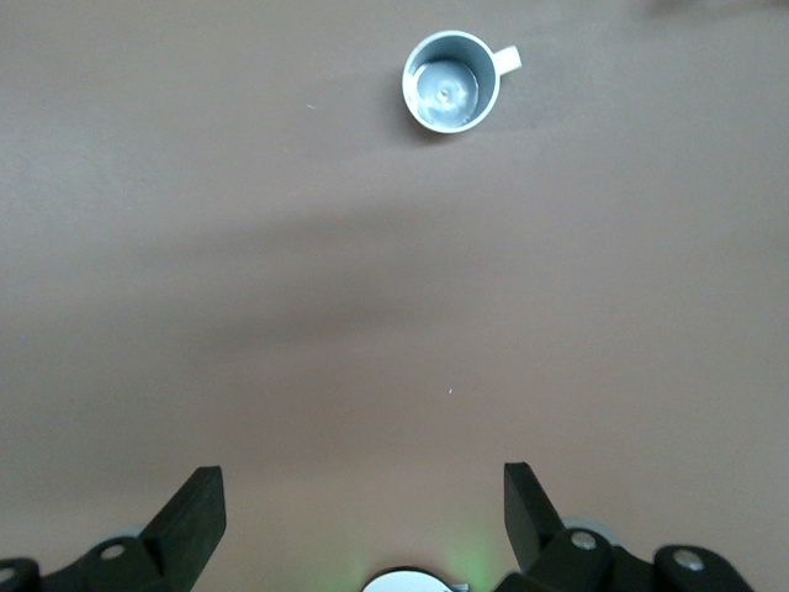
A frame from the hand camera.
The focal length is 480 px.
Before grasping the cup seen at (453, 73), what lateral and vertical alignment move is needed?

Right by 2.8 inches and up by 9.8 inches.

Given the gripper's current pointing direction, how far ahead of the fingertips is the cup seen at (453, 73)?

13.6 inches.

